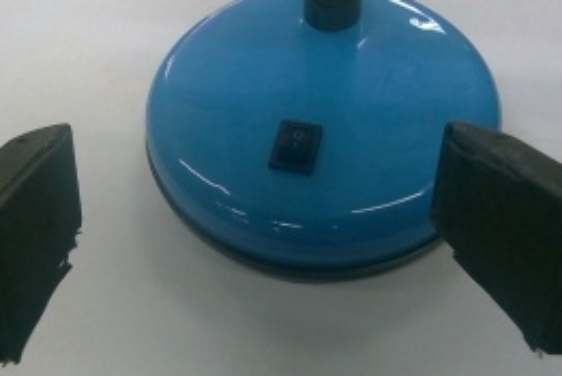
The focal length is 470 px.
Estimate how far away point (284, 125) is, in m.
0.171
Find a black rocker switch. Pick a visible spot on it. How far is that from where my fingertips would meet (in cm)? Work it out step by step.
Where the fingertips would meet: at (258, 190), depth ≈ 11.2 cm
Black rocker switch: at (294, 147), depth ≈ 16.4 cm
Forward = object depth − fingertip depth = 16.4 − 11.2 = 5.2 cm
Right of the fingertips ≈ 1.7 cm
Down from the fingertips ≈ -1.1 cm
Total distance = √(forward² + right² + down²) = √(5.2² + 1.7² + (-1.1)²) = 5.6 cm
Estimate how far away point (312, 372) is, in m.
0.143
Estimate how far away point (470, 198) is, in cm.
8.8
